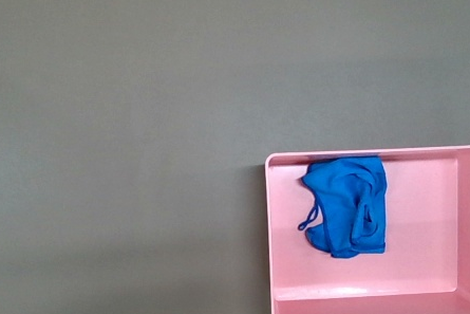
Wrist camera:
Which side edge, left or right, would the blue wad leave the frame through if it took the shortest horizontal path out? Answer: Right.
Looking at a transparency of this image from the side where it reads correctly, is the blue wad to the right or left? Answer: Right.
